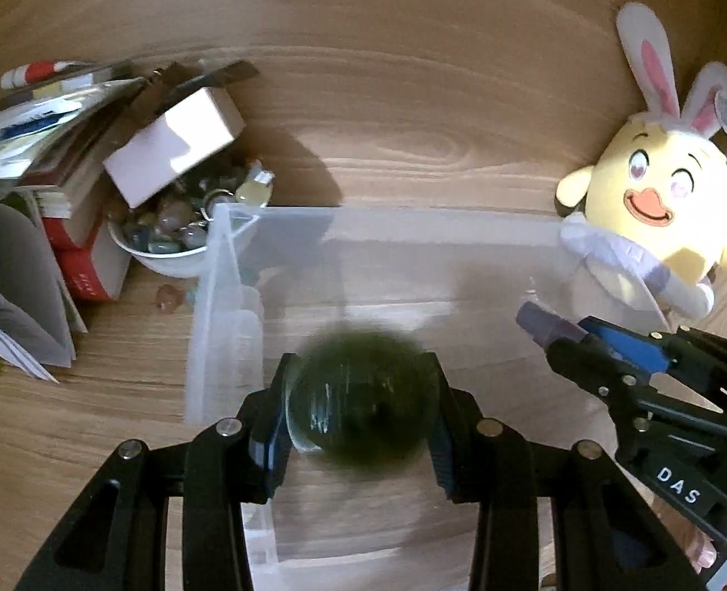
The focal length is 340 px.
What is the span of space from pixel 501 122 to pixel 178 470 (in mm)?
301

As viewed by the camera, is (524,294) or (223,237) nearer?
(223,237)

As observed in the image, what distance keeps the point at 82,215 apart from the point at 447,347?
0.233 metres

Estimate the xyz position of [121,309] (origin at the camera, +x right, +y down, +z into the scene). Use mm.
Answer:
(-162, 12, 187)

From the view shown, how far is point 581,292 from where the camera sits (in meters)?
0.233

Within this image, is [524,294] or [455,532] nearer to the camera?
[455,532]

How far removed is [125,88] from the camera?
0.120 meters

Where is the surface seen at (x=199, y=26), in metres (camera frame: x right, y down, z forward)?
(-0.104, -0.166, 0.146)

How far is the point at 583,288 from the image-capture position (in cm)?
23.3

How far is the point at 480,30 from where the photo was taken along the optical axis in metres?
0.177

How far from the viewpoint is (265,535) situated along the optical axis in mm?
128

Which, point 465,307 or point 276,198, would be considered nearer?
point 465,307

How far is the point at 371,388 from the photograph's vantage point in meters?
0.094

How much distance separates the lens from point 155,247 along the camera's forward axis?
159mm

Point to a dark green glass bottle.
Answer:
[360,395]

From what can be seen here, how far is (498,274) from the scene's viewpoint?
0.723 ft

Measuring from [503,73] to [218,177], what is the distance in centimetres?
22.0

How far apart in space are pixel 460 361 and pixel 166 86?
0.232m
